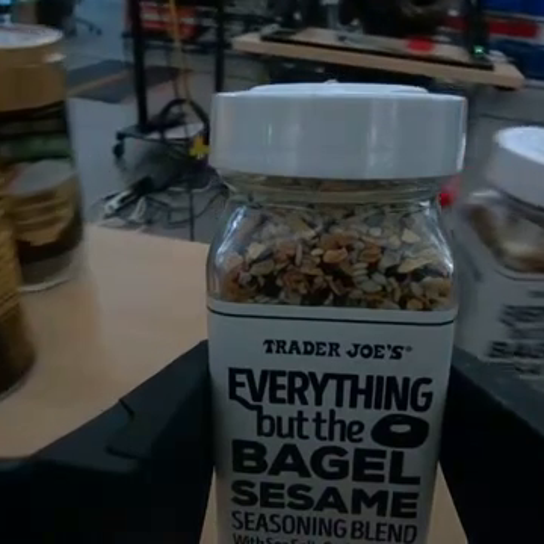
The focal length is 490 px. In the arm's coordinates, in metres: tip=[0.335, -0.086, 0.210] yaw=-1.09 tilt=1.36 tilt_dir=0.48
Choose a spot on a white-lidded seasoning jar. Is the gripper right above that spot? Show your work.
White-lidded seasoning jar: pixel (333, 304)
Spot straight below the gripper: (301, 538)
Error right in the picture: about -0.003 m
Error up in the picture: about -0.020 m (as if seen from straight overhead; perspective puts the point's pixel above the landing spot)
Picture right, in the arm's axes = (cos(yaw), sin(yaw)) = (cos(-1.09), sin(-1.09)) = (0.462, -0.887)
Picture up, in the arm's axes = (-sin(yaw), cos(yaw)) = (0.887, 0.462)
Move = error right * picture right + error up * picture up = -0.003 * (0.462, -0.887) + (-0.020) * (0.887, 0.462) = (-0.019, -0.007) m
Goal = tip + move = (0.335, -0.086) + (-0.019, -0.007) = (0.316, -0.093) m
Distance to move = sqrt((-0.019)^2 + (-0.007)^2) = 0.02025 m
Lined up (within 0.02 m)? 0.02025 >= 0.02, so no
